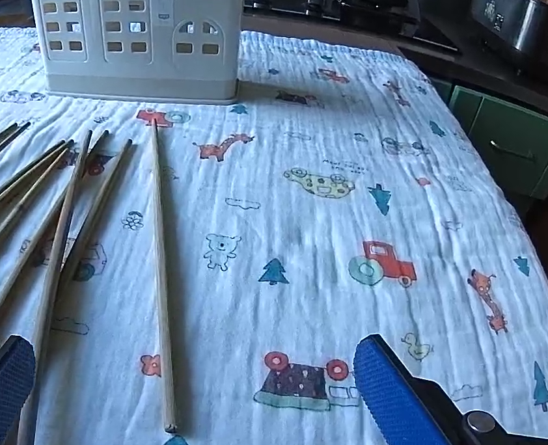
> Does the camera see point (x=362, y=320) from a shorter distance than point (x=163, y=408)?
No
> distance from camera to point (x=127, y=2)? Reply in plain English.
Maybe 11 inches.
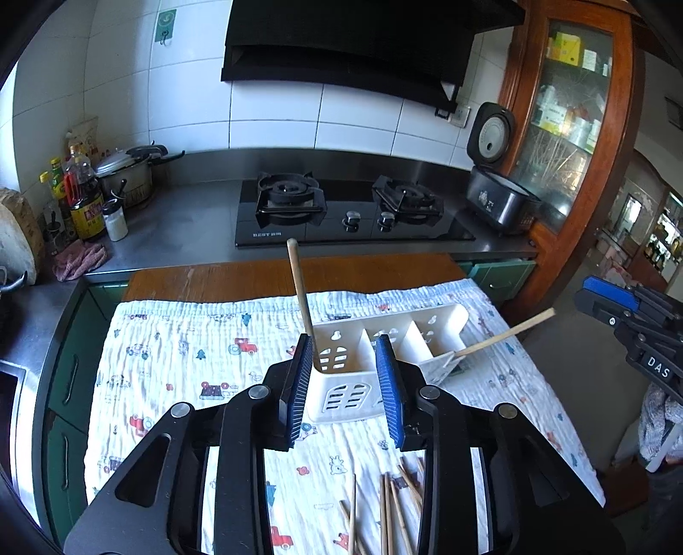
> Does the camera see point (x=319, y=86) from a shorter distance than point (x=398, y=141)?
Yes
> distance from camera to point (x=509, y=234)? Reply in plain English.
Maybe 36 inches.
